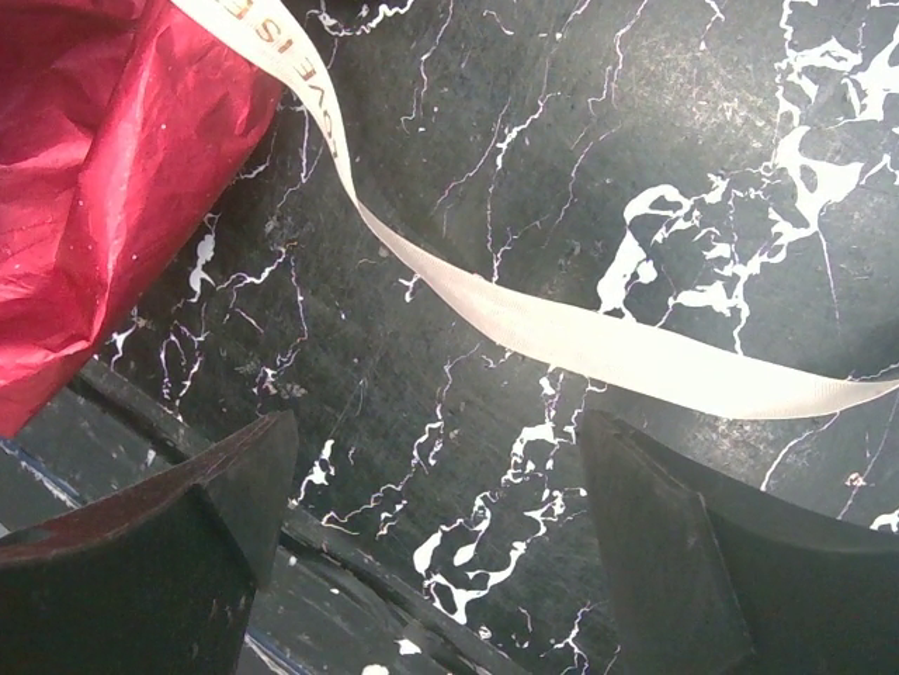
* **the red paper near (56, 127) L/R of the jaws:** Left
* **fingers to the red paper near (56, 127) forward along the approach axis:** 4.3 inches
